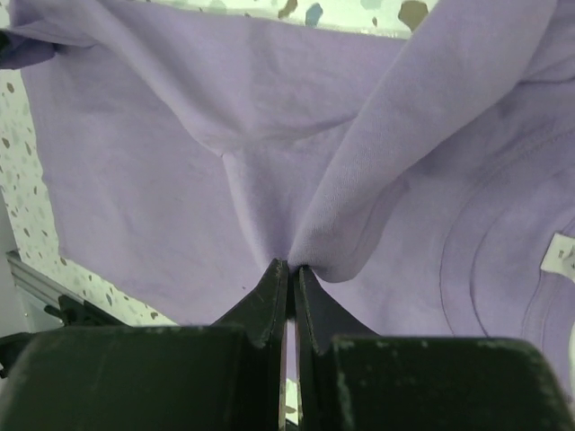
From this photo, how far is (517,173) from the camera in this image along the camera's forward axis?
0.697ft

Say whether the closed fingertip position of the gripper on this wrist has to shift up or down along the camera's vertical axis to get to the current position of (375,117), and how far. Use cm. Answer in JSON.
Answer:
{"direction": "up", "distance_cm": 6.3}

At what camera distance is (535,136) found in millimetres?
202

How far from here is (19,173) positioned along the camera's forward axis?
1.888ft

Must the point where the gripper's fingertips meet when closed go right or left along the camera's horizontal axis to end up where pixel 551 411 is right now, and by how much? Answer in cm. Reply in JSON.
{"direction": "right", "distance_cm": 2.3}

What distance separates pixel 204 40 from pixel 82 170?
285 mm

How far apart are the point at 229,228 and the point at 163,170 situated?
0.334ft

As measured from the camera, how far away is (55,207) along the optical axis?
1.792ft

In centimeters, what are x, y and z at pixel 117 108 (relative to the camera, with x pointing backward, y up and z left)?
(-39.2, 12.6, 19.9)

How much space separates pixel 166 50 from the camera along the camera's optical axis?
1.027 ft

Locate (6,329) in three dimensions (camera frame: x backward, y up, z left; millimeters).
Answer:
(-734, -229, 605)

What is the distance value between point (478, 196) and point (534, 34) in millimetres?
94

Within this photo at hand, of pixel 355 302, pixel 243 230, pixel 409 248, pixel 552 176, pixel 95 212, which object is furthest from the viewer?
pixel 95 212

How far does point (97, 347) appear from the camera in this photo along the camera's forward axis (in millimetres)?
33

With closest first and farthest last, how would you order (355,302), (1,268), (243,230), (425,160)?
(425,160)
(355,302)
(243,230)
(1,268)

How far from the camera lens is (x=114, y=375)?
0.031 metres

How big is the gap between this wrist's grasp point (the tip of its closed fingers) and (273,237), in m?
0.162

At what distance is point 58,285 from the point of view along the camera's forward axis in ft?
2.084

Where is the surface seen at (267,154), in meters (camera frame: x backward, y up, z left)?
(-0.298, 0.056, 0.023)

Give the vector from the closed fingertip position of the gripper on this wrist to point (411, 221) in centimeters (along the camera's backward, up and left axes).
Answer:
(-10.3, 1.8, -8.5)

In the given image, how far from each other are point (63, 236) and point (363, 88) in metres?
0.539

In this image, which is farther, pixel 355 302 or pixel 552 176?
pixel 355 302

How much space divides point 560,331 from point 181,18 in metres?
0.373

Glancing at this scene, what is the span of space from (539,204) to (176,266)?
1.200ft

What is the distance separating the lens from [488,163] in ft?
0.718

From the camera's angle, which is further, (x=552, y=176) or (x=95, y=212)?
(x=95, y=212)

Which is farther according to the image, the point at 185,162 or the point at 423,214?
the point at 185,162
